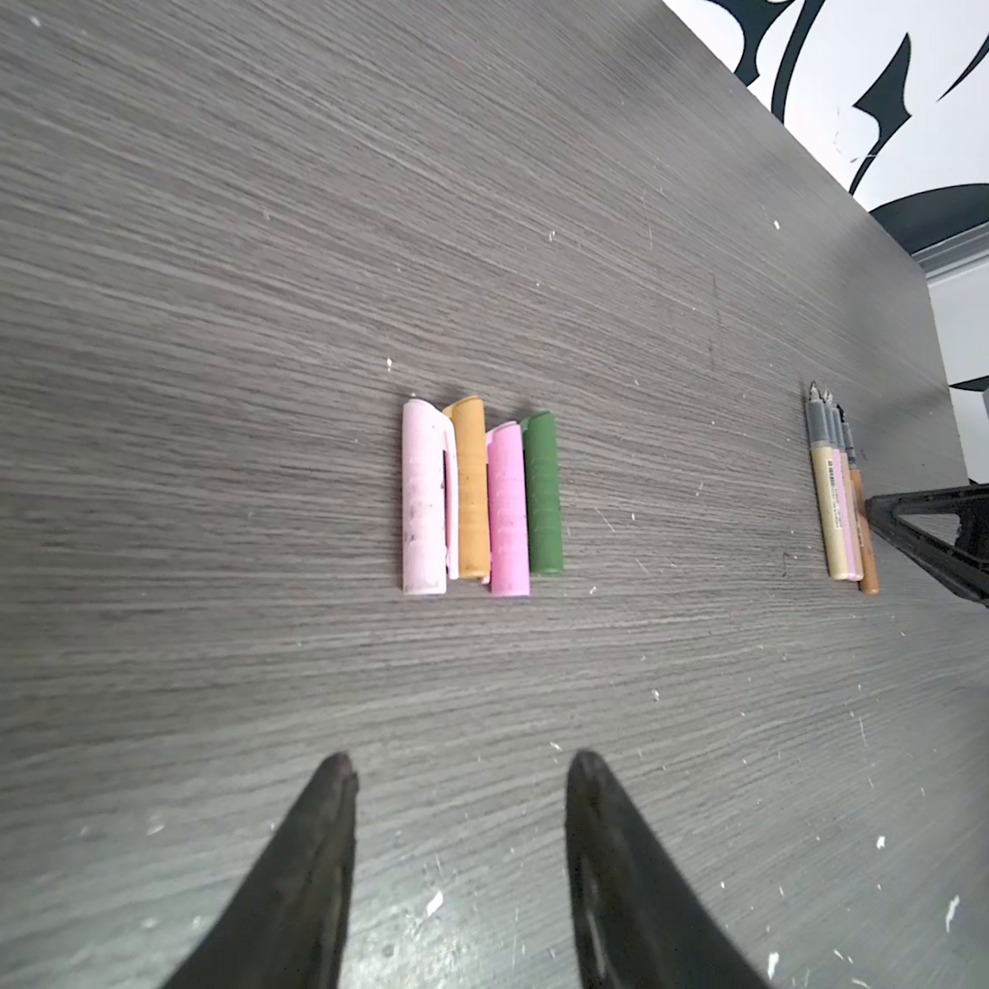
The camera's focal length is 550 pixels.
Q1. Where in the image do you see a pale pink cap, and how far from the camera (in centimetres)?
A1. (424, 501), 17 cm

